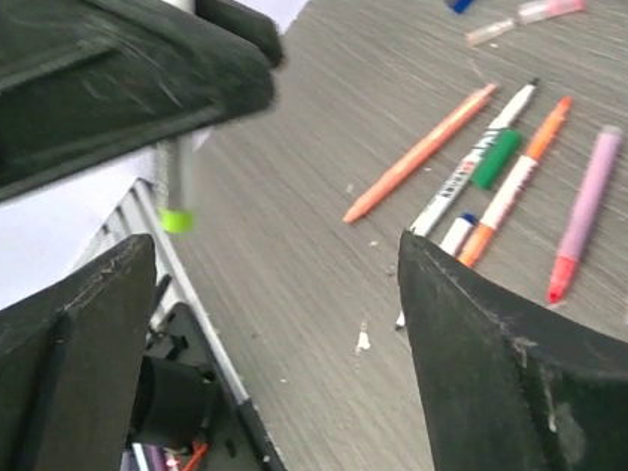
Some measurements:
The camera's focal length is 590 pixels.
If the gripper moves left in the camera's view, relative to the green cap at [498, 155] is it heading away from it or toward it?
[A] away from it
[B] toward it
A
If this image were spun half a turn, would the gripper appear left of the green cap at [498, 155]?
[A] no
[B] yes
A
